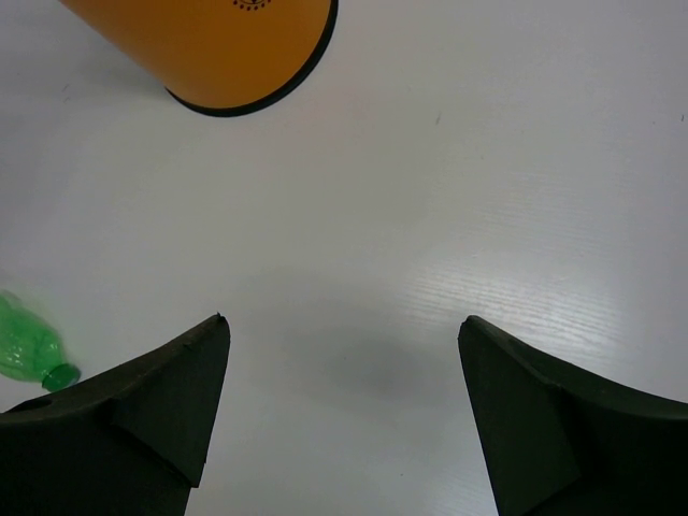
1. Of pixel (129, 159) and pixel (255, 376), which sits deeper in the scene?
Pixel (129, 159)
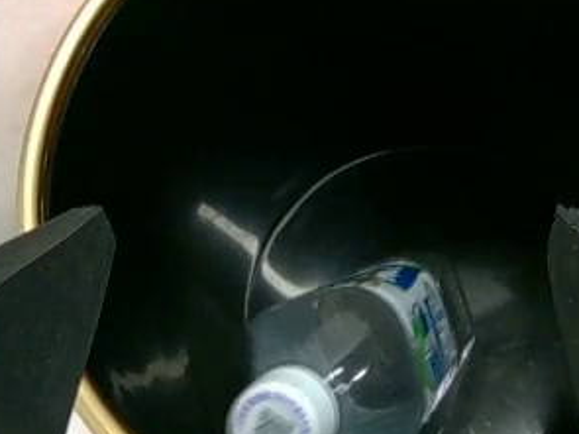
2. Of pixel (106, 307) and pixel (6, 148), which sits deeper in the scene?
Pixel (6, 148)
